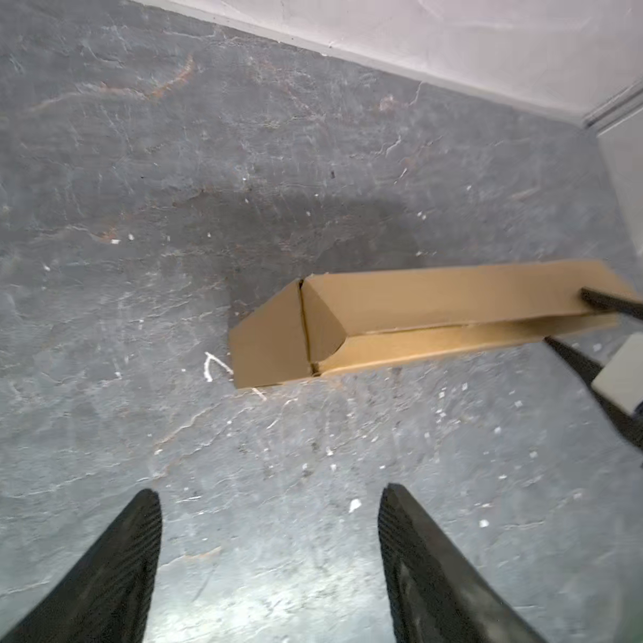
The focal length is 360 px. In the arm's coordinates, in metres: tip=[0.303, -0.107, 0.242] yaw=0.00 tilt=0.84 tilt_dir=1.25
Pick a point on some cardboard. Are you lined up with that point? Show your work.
Cardboard: at (349, 322)
Spot straight below the gripper: (178, 459)
Error right in the image ~ 0.061 m
Error up in the image ~ 0.069 m
Image right, in the arm's axes = (cos(yaw), sin(yaw)) = (cos(0.00), sin(0.00)) = (1.000, 0.000)
Image up, in the arm's axes = (-sin(yaw), cos(yaw)) = (0.000, 1.000)
Move = error right * image right + error up * image up = 0.061 * (1.000, 0.000) + 0.069 * (0.000, 1.000) = (0.061, 0.069) m
Target = tip + move = (0.303, -0.107) + (0.061, 0.069) = (0.364, -0.038) m
Distance to move = sqrt(0.061**2 + 0.069**2) = 0.092 m
Lined up (within 0.02 m)? 0.092 >= 0.02, so no
